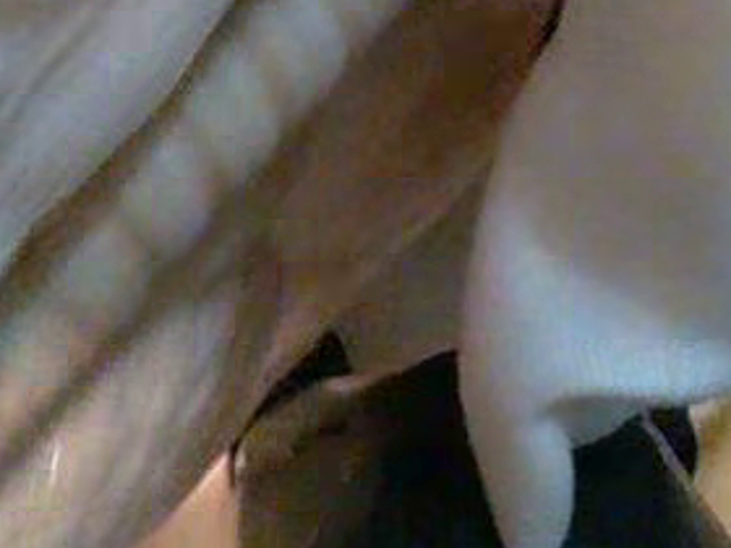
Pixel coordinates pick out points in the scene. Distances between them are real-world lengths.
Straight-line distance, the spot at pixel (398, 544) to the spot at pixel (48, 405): 4.8 cm.
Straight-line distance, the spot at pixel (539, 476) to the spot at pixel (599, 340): 1.0 cm.
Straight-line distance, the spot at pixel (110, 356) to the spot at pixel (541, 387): 4.4 cm.
